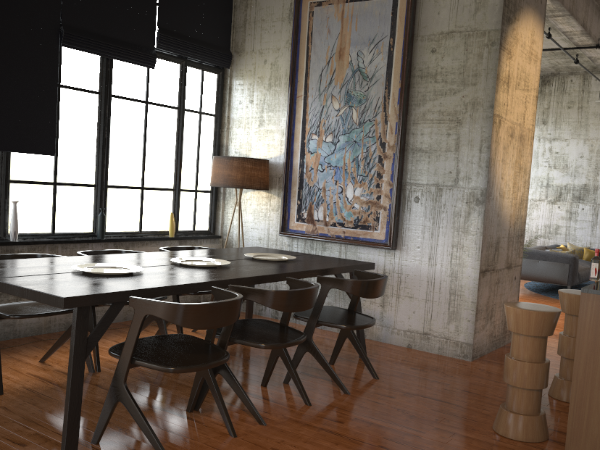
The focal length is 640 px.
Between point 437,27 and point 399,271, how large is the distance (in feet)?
8.97

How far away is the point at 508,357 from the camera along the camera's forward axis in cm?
476

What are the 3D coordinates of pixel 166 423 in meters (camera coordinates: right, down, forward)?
(-0.95, 1.41, 4.55)

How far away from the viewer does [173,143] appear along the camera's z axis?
8.22m

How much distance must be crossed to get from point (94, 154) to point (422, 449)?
16.0 feet

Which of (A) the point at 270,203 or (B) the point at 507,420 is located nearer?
(B) the point at 507,420

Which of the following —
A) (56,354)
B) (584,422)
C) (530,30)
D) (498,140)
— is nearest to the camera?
(584,422)

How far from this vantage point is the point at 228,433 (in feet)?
14.5

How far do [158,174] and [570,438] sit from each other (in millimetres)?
5781

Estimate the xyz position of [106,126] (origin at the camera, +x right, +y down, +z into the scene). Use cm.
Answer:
(-219, -112, 735)

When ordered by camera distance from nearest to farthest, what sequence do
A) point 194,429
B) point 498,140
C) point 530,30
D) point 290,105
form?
point 194,429, point 498,140, point 530,30, point 290,105

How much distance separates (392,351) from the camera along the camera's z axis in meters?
7.06

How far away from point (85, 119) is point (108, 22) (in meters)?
1.11

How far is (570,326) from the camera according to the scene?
5687 mm

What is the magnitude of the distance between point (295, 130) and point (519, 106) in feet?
8.86

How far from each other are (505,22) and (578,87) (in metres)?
11.3

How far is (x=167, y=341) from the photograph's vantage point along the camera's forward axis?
4.48 m

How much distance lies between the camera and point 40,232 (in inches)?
269

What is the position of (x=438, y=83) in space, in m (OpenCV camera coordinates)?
(1.52, -1.55, 7.06)

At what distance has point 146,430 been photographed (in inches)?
156

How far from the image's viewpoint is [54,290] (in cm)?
396

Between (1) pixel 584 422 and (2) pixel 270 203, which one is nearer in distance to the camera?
(1) pixel 584 422

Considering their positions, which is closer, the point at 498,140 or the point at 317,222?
the point at 498,140
